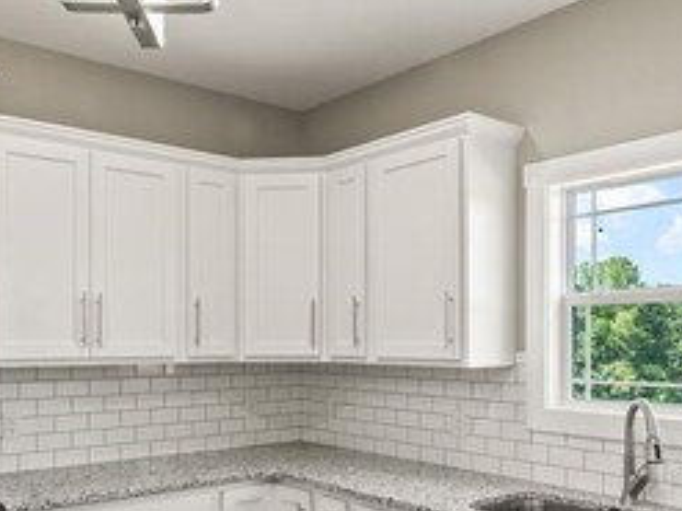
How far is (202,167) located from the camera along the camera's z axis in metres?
3.67

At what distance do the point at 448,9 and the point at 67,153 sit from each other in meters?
1.61

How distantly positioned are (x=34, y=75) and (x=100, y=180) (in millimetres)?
611

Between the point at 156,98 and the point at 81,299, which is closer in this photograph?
the point at 81,299

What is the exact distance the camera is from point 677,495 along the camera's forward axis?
2597 mm

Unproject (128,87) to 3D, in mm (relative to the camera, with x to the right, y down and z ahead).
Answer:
(-1009, -770, 3840)

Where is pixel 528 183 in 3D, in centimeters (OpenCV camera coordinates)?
(74, -27, 323)

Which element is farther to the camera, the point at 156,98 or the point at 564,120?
the point at 156,98

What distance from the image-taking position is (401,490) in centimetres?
289

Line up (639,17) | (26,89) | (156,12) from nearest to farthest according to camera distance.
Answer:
(156,12), (639,17), (26,89)

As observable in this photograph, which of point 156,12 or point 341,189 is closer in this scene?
point 156,12

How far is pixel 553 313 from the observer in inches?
123

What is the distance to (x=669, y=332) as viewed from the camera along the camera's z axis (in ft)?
9.36

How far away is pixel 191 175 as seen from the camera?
362 centimetres

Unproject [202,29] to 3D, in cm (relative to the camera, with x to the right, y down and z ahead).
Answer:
(-58, -91, 340)

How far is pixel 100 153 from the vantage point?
3329 millimetres

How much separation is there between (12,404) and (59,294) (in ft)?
1.82

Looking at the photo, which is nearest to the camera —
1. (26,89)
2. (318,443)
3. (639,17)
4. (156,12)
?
(156,12)

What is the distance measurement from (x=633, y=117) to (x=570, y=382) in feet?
3.30

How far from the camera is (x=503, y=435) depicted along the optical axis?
3197mm

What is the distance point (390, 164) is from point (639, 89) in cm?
100

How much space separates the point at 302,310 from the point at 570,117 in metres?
1.41

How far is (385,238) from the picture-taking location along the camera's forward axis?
3.40m
